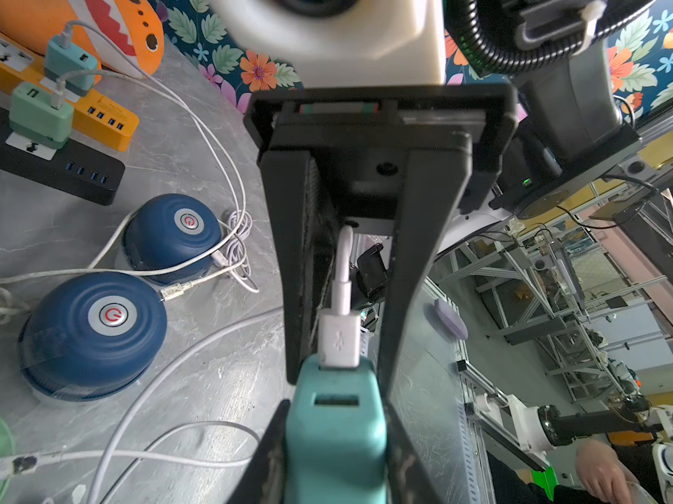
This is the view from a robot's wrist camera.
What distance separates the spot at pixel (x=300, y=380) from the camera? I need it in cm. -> 7.8
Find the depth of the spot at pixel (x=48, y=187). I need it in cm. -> 32.3
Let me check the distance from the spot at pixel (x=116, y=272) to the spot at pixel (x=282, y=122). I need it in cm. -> 22.3
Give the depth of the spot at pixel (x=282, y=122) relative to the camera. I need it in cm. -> 9.7
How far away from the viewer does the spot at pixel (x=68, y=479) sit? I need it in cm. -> 23.5
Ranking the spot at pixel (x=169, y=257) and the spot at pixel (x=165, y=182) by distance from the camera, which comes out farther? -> spot at pixel (x=165, y=182)
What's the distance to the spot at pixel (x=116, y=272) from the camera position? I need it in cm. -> 23.7
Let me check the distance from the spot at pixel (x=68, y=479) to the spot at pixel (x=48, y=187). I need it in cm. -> 28.2
